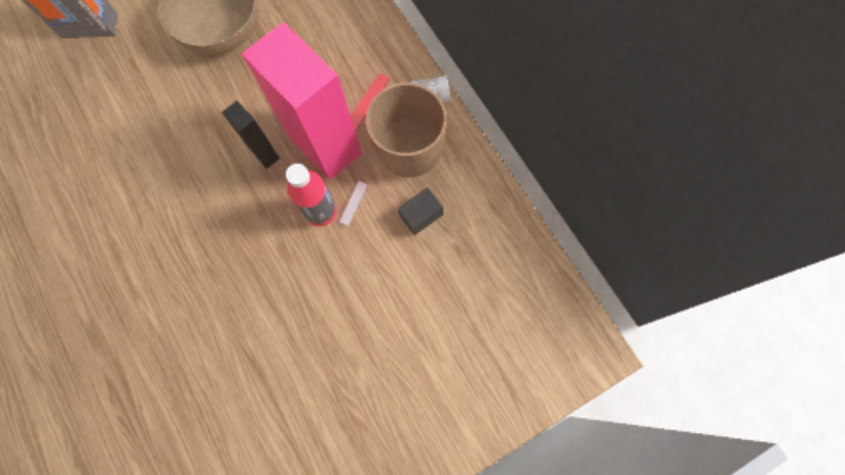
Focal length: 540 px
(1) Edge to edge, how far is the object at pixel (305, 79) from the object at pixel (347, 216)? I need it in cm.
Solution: about 4 cm
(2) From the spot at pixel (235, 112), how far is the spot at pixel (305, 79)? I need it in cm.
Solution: about 16 cm
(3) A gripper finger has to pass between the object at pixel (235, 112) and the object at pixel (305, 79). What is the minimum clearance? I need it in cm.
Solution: about 4 cm
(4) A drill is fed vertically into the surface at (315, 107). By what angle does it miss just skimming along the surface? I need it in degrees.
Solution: about 0°
